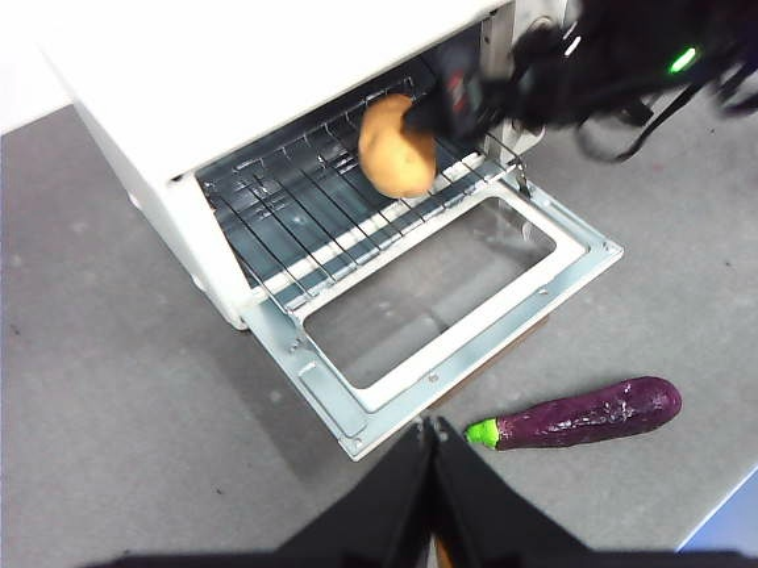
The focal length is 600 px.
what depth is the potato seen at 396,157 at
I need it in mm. about 464 mm
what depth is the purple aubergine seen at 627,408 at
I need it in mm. about 444 mm
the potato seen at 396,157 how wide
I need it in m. about 0.060 m
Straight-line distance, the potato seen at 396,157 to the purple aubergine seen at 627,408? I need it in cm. about 25.9 cm
